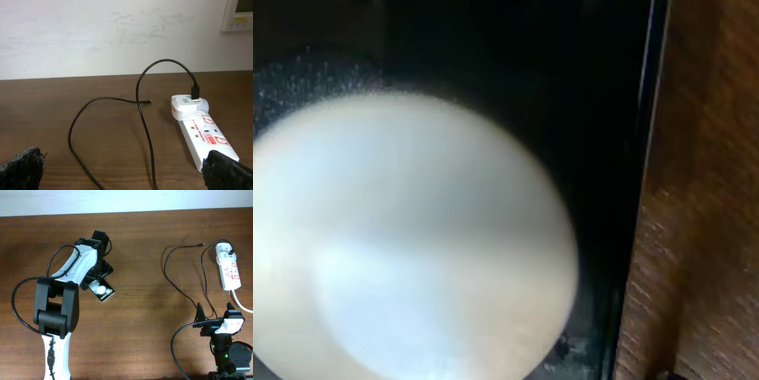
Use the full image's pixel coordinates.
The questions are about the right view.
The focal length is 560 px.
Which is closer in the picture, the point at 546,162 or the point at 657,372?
the point at 546,162

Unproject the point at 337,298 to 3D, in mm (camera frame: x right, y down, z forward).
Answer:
(-27, 18, 87)

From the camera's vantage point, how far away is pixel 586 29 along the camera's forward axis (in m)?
0.080

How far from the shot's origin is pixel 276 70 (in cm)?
7.6

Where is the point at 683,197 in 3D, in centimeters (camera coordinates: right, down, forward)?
(2.8, 0.1, 9.8)

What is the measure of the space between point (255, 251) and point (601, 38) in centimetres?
6.1

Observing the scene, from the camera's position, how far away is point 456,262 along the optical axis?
87 mm

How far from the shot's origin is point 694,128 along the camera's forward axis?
95 millimetres

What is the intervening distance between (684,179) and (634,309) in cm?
2.5

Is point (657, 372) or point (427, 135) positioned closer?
point (427, 135)

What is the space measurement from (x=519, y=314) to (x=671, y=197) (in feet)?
0.104

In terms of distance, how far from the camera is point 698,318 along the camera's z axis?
106 mm

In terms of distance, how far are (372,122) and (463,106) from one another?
0.044 ft

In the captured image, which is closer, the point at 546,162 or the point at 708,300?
the point at 546,162

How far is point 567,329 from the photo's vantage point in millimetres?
94

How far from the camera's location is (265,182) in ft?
0.263

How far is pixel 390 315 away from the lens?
3.48 inches

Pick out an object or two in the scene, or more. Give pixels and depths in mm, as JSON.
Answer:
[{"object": "phone", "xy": [393, 152], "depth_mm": 81}]
